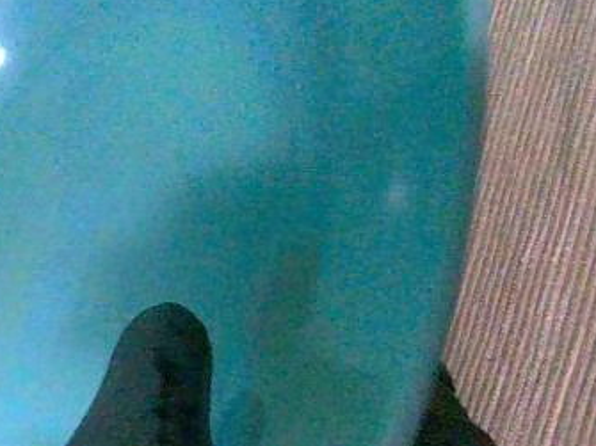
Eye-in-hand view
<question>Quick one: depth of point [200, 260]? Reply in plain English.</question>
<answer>The camera is separated from point [200, 260] by 4.8 inches.</answer>
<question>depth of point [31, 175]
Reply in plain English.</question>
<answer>Along the camera's viewing axis, point [31, 175] is 6.8 inches out.</answer>
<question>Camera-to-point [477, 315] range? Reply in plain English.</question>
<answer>The camera is separated from point [477, 315] by 4.7 inches.</answer>
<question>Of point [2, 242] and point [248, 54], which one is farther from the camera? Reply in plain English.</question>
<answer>For point [248, 54] versus point [2, 242], the deeper object is point [2, 242].</answer>
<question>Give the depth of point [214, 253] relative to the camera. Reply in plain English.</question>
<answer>Along the camera's viewing axis, point [214, 253] is 4.8 inches out.</answer>
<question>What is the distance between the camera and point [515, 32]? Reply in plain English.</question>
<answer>From the viewpoint of this photo, point [515, 32] is 5.4 inches away.</answer>
